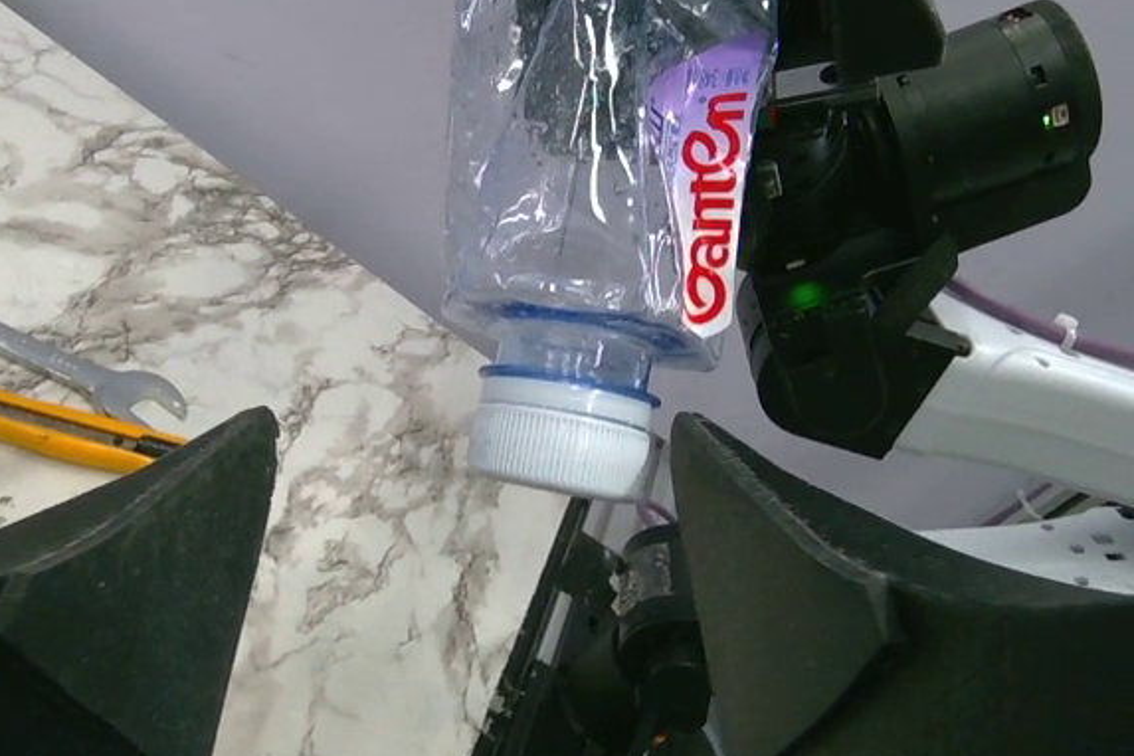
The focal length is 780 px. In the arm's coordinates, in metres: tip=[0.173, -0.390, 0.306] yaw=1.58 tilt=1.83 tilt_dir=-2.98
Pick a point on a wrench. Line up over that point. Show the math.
Wrench: pixel (26, 353)
Where the gripper would land: (472, 430)
Gap right in the image ≈ -0.159 m
Gap up in the image ≈ 0.250 m
Image right, in the arm's axes = (cos(yaw), sin(yaw)) = (cos(1.58), sin(1.58)) = (-0.009, 1.000)
Image up, in the arm's axes = (-sin(yaw), cos(yaw)) = (-1.000, -0.009)
Move = gap right × image right + gap up × image up = -0.159 × (-0.009, 1.000) + 0.250 × (-1.000, -0.009) = (-0.249, -0.161) m
New position = tip + move = (0.173, -0.390) + (-0.249, -0.161) = (-0.076, -0.551) m
Distance to move = √((-0.249)² + (-0.161)²) = 0.297 m
Already lined up (within 0.02 m)? 0.297 ≥ 0.02, so no
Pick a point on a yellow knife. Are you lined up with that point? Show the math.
Yellow knife: pixel (46, 428)
Where the gripper would land: (472, 430)
Gap right in the image ≈ -0.124 m
Gap up in the image ≈ 0.200 m
Image right, in the arm's axes = (cos(yaw), sin(yaw)) = (cos(1.58), sin(1.58)) = (-0.009, 1.000)
Image up, in the arm's axes = (-sin(yaw), cos(yaw)) = (-1.000, -0.009)
Move = gap right × image right + gap up × image up = -0.124 × (-0.009, 1.000) + 0.200 × (-1.000, -0.009) = (-0.199, -0.126) m
New position = tip + move = (0.173, -0.390) + (-0.199, -0.126) = (-0.026, -0.516) m
Distance to move = √((-0.199)² + (-0.126)²) = 0.236 m
Lined up (within 0.02 m)? 0.236 ≥ 0.02, so no
